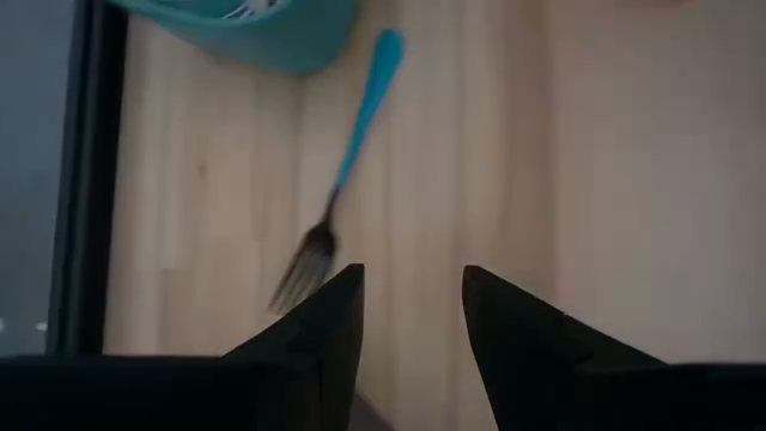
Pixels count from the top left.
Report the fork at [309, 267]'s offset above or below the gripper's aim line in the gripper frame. Down by 45 millimeters
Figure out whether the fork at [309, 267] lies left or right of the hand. Left
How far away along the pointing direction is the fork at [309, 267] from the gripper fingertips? 100 millimeters
